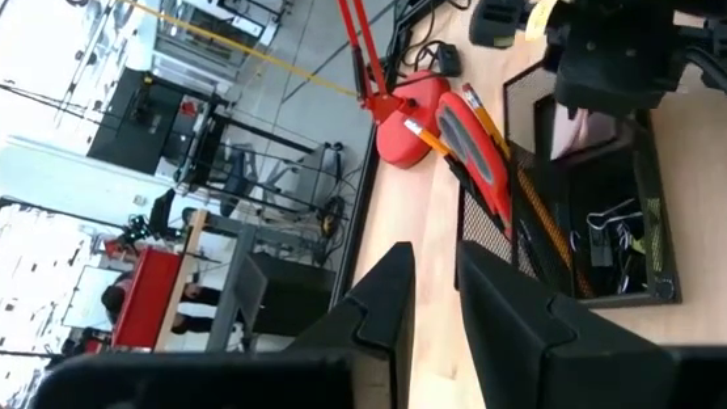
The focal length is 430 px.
From the fingertips, the distance to the red-handled scissors at (478, 159) comes to 19.4 cm.
